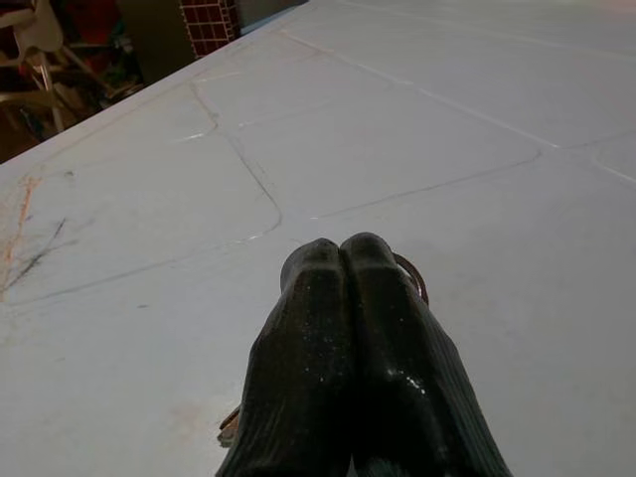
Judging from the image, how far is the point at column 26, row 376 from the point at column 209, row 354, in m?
0.053 m
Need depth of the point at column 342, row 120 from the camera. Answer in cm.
21.7 cm
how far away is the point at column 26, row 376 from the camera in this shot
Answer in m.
0.111 m
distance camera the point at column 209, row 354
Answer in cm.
10.9 cm
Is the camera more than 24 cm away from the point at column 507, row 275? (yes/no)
no
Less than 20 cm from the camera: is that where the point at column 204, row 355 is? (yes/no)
yes
